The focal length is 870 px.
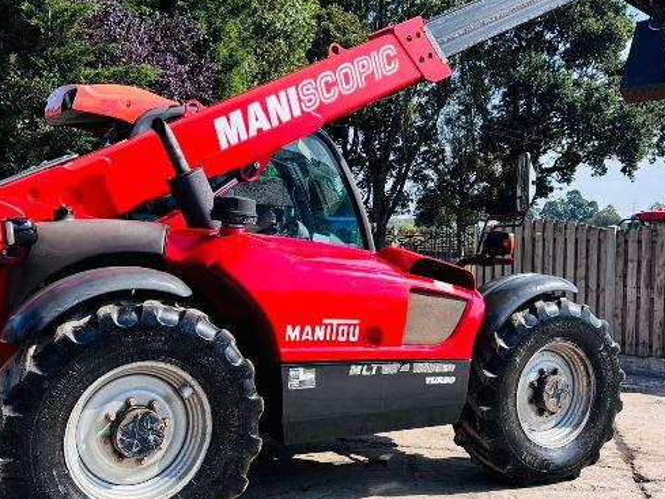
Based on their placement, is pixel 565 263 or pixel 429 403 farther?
pixel 565 263

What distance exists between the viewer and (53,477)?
3.67 metres

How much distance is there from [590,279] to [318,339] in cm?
710

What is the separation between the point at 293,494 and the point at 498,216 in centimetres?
342

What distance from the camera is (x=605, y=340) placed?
534cm

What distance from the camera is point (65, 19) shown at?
1646cm

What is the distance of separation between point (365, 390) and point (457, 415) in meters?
0.68

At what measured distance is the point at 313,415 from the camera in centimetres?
442

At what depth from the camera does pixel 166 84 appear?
62.2ft

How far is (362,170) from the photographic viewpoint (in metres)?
33.2

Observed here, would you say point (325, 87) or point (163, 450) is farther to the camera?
point (325, 87)

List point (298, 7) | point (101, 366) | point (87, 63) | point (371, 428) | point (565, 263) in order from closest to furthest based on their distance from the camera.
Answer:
1. point (101, 366)
2. point (371, 428)
3. point (565, 263)
4. point (87, 63)
5. point (298, 7)

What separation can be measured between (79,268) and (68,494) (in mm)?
1047

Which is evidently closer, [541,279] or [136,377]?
[136,377]

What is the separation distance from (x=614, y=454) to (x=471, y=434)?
1.51m

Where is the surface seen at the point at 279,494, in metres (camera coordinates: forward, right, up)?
(4.91, -0.29, -1.36)

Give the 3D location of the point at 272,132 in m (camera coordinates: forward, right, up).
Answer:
(4.69, -0.32, 0.62)

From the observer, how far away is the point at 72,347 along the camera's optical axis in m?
3.71

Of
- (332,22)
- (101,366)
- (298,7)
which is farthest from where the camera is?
(332,22)

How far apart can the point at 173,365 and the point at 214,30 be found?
60.8ft

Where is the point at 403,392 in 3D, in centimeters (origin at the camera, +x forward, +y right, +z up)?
(471, 38, -77)

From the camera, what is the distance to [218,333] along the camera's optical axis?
4002mm

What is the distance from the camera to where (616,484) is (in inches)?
202
